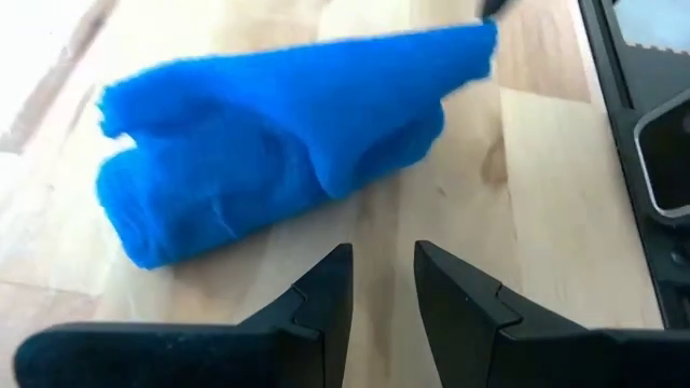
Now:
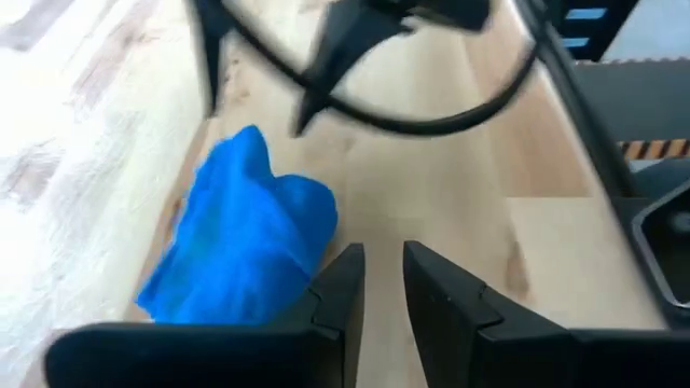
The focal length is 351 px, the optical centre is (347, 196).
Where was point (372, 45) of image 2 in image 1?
out of view
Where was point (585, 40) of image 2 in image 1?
out of view
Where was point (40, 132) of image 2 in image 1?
out of view
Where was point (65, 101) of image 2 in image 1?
out of view
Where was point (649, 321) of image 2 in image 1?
[623, 233]
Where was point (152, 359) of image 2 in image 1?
on the gripper
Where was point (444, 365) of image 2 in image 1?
on the gripper
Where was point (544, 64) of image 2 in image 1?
out of view
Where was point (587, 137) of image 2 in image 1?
[597, 43]
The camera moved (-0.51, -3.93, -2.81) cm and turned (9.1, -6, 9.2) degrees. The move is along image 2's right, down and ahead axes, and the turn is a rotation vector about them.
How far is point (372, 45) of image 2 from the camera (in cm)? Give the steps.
Same point in image 1: out of view, so can't triangulate
Estimated depth ≈ 16.3 cm
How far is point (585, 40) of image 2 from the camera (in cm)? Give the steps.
Same point in image 1: out of view, so can't triangulate
Estimated depth ≈ 49.8 cm
